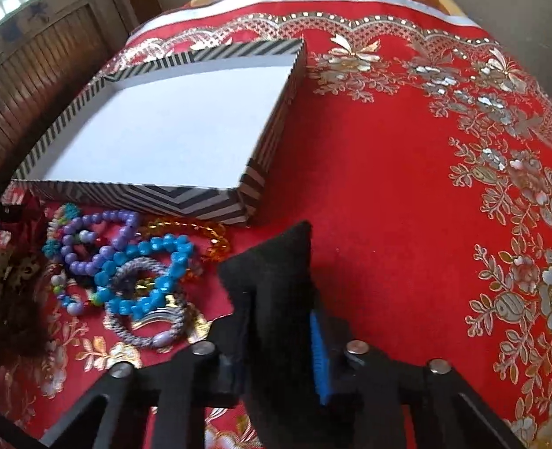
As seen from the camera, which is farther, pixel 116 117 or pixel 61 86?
pixel 61 86

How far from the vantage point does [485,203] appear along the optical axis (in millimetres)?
150

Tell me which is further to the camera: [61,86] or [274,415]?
[61,86]

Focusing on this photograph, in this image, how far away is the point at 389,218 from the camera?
0.16m

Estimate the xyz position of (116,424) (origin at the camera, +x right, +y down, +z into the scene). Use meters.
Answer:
(-0.039, 0.049, 0.045)

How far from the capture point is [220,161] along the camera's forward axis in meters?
0.20

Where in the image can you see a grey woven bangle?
(148, 329)

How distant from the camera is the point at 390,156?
0.18 metres

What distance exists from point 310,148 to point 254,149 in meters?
0.06

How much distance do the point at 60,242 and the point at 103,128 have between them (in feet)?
0.64

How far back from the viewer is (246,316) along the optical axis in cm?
9.8

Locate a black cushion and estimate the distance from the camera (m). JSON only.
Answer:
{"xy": [276, 263], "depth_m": 0.113}

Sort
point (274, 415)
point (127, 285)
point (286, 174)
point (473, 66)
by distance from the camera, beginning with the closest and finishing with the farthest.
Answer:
point (274, 415) < point (127, 285) < point (286, 174) < point (473, 66)

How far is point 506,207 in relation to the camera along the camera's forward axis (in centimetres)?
14.5

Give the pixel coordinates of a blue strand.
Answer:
[165,267]

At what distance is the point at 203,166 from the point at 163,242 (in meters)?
0.07

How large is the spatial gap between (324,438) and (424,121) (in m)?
0.24

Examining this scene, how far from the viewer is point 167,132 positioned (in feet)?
0.79

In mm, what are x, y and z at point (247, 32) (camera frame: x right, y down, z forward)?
(-41, -288, 334)

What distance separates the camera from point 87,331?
0.14 metres

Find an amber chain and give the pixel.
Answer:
(192,232)
